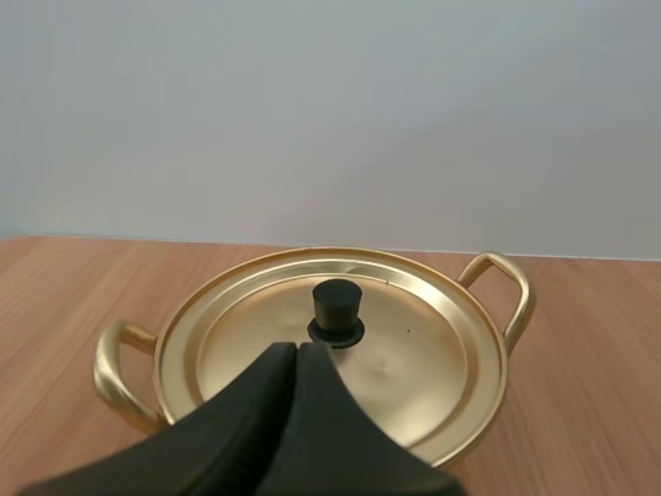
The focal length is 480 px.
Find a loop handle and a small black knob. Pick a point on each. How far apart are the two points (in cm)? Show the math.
Loop handle: pixel (508, 295), depth ≈ 39.1 cm
Small black knob: pixel (339, 311), depth ≈ 21.5 cm
Gap across the image ≈ 13.5 cm
Depth gap = 39.1 - 21.5 = 17.6 cm
Total distance = √(gap across the image² + depth gap²) = √(13.5² + 17.6²) = 22.2 cm
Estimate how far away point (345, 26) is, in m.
0.35
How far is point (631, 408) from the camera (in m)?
0.29
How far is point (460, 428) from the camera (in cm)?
18.6
